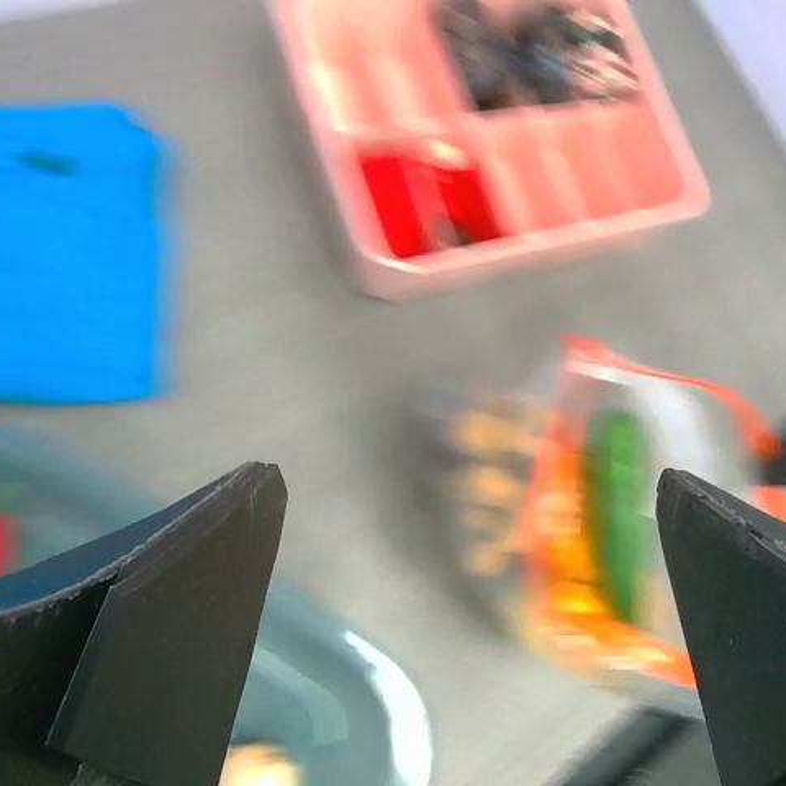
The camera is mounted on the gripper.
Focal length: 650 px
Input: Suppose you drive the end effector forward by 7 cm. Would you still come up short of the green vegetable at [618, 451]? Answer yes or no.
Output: yes
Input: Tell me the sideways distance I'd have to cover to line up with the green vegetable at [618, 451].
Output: 8.1 cm right
